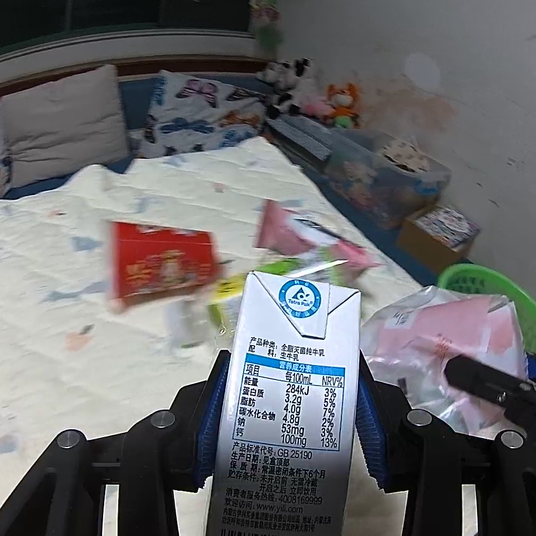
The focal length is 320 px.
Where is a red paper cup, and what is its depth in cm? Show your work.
Location: (162, 265)
Opposite edges: (164, 226), (167, 295)
Size in the image = √((167 − 164)² + (295 − 226)²) = 69 px
Real size ≈ 6.9 cm
Depth = focal length × real size / size in the image = 320 × 6.9 / 69 = 32.0 cm
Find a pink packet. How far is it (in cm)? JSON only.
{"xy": [288, 235], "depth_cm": 32.0}
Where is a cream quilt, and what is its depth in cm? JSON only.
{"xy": [26, 339], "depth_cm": 24.9}
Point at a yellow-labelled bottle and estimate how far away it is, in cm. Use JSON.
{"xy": [231, 297], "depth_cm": 25.3}
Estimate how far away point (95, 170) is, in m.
0.48
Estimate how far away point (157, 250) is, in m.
0.29
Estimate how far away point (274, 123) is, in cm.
160.3
